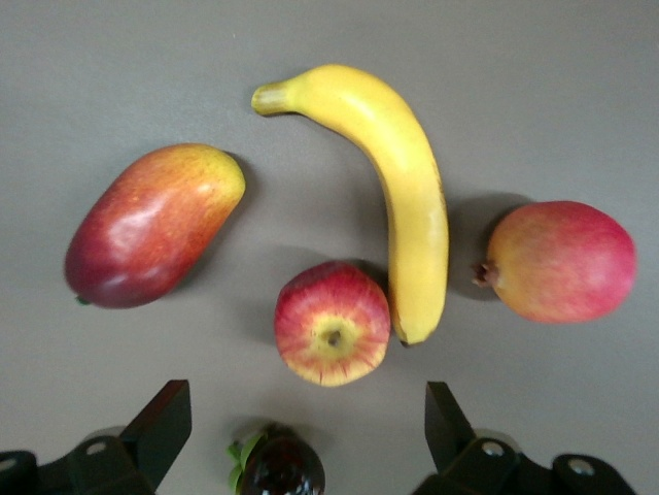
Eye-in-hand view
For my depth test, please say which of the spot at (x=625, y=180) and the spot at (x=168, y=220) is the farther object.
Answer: the spot at (x=625, y=180)
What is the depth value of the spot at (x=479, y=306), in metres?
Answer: approx. 0.286m
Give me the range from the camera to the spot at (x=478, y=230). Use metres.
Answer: approx. 0.277m
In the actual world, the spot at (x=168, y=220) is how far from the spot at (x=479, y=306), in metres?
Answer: approx. 0.215m
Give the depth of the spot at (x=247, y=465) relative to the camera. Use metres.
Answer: approx. 0.259m
